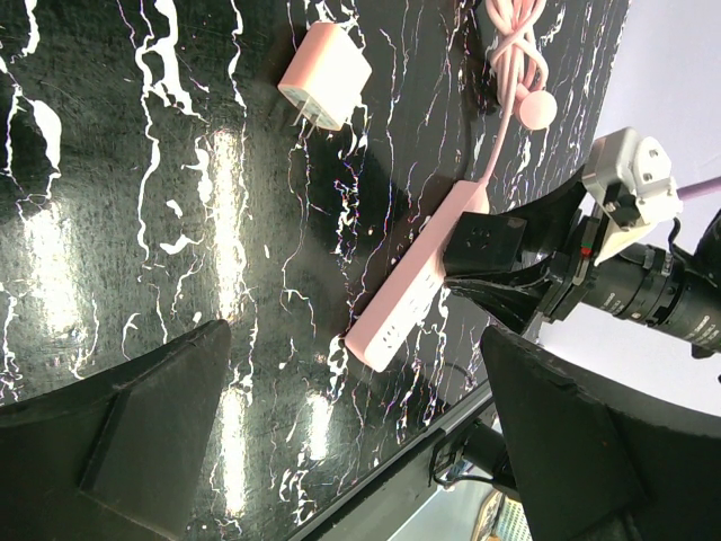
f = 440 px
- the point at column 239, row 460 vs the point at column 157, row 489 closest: the point at column 157, row 489
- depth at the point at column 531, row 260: 39.0 cm
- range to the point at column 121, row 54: 19.0 cm
